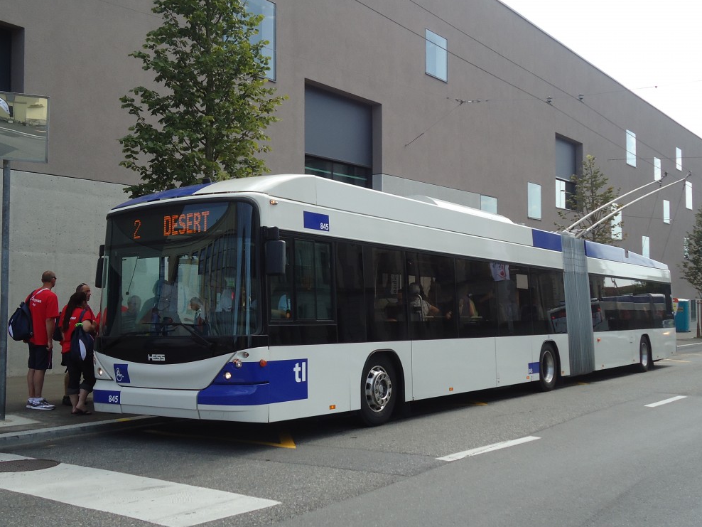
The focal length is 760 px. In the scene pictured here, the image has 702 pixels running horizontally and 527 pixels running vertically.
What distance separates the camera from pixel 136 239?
896cm

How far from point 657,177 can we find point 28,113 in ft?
153

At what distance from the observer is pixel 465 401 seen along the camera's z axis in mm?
13426

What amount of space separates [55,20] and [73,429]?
9.74 meters

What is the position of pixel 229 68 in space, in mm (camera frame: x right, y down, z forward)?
(-1911, -3069, 11950)

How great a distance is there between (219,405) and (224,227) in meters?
1.91

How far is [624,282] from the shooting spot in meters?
18.9

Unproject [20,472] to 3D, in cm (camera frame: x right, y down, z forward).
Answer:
(-308, 194, 711)

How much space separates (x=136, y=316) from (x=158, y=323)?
381mm

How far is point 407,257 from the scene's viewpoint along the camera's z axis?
10.7 meters

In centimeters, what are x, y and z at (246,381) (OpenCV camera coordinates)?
(-109, 124, 801)

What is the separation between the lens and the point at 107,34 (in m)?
16.4

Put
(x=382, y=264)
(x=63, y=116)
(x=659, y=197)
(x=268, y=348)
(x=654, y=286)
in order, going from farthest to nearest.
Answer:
(x=659, y=197) → (x=654, y=286) → (x=63, y=116) → (x=382, y=264) → (x=268, y=348)

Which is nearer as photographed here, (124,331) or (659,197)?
(124,331)

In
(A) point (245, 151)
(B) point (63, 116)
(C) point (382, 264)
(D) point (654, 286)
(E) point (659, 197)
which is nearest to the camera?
(C) point (382, 264)

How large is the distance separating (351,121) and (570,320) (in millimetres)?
10827

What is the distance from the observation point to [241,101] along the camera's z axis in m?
12.2

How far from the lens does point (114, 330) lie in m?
8.94

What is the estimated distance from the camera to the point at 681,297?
172 feet

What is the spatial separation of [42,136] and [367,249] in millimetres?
4399

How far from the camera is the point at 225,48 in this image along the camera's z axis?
12013 mm

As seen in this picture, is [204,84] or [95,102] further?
[95,102]

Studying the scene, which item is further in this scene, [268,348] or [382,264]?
[382,264]
